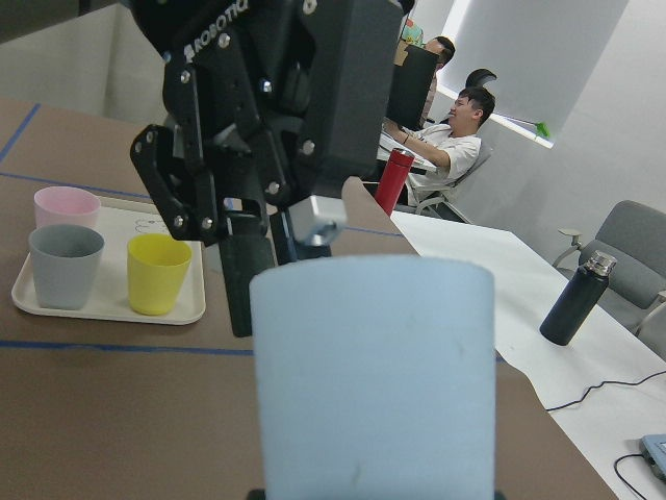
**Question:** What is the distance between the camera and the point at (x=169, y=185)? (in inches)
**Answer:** About 8.5 in.

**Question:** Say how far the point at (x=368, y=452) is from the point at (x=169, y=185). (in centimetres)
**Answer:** About 15.8 cm.

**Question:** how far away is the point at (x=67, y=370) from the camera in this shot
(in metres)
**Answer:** About 0.497 m.

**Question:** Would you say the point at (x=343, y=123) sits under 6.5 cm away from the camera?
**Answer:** Nope.

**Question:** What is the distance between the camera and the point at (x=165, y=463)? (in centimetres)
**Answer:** About 44.4 cm.

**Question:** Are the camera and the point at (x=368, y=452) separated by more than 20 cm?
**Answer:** Nope.

